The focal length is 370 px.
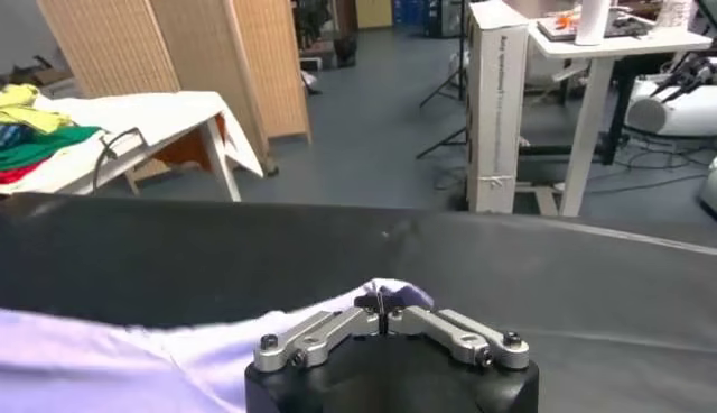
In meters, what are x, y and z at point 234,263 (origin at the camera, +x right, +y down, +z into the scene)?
(-0.138, 0.055, 0.401)

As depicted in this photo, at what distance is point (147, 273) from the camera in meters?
0.406

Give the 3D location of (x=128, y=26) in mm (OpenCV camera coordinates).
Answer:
(-1239, -990, 1943)

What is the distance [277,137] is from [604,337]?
278.5 centimetres

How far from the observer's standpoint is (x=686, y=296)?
0.292m

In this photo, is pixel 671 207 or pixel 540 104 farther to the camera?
pixel 540 104

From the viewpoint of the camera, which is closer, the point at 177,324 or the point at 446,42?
the point at 177,324

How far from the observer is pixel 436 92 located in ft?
10.232

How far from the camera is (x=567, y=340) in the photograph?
27.6cm

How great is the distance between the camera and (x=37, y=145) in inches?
29.05

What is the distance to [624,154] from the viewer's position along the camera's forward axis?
2030mm

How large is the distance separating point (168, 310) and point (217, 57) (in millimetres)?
1977

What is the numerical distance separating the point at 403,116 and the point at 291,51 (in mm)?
1019

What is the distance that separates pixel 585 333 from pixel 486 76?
0.844 metres

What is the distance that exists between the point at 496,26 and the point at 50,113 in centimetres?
102.5

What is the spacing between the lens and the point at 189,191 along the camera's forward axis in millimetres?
2162

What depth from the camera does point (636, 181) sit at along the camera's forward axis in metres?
1.807

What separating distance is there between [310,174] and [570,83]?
7.157 feet

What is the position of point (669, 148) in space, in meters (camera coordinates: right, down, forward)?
(1.699, -0.352, 2.010)

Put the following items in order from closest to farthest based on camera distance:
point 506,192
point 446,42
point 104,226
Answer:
point 104,226
point 506,192
point 446,42

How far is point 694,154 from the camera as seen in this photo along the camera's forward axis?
1.936m

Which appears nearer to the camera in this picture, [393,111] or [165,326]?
[165,326]

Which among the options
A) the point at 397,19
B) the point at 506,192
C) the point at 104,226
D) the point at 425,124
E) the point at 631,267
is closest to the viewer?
the point at 631,267
